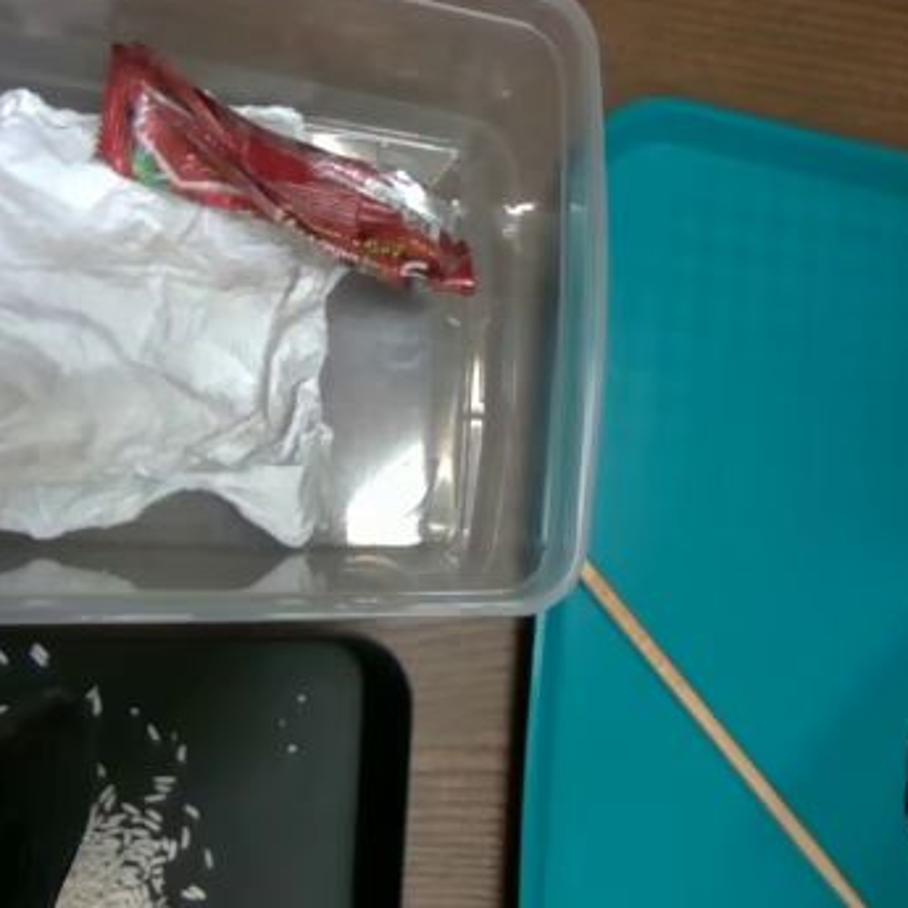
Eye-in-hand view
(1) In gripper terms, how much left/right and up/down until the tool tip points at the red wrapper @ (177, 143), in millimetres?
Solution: left 109 mm, up 36 mm
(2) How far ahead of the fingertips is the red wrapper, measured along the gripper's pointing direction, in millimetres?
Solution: approximately 225 mm
